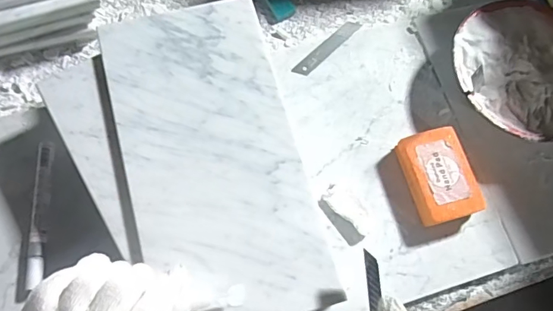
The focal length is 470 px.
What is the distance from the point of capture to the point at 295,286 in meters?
0.378

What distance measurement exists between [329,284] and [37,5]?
1.294ft

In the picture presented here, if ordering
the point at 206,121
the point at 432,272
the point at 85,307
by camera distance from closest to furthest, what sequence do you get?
the point at 85,307 < the point at 206,121 < the point at 432,272

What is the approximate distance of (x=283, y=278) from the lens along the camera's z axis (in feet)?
1.245

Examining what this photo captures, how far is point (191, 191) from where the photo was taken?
39.9 centimetres

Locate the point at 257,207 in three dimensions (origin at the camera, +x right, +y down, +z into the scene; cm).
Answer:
(-1.6, 4.5, 39.8)

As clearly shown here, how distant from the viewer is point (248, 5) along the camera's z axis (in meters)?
0.464

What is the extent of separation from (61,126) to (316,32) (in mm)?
309

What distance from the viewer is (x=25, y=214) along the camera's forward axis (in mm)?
454

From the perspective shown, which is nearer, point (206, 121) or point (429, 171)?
point (206, 121)

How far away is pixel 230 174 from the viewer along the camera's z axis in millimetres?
406

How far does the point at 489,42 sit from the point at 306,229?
11.69 inches

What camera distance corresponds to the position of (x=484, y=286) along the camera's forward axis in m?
0.483

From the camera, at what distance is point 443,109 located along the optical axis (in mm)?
530

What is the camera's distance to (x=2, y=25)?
0.468m

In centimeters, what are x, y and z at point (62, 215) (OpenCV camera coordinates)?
(-20.7, 5.8, 45.0)

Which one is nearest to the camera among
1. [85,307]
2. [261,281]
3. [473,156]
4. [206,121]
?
[85,307]

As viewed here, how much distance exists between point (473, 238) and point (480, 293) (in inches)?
2.24

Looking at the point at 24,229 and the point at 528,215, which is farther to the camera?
the point at 528,215

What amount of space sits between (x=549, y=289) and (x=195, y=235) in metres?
1.221

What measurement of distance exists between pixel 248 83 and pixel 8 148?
0.261 metres

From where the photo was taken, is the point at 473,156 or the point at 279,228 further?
the point at 473,156

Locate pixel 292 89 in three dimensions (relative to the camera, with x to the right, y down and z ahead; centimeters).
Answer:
(1.8, -7.4, 52.4)
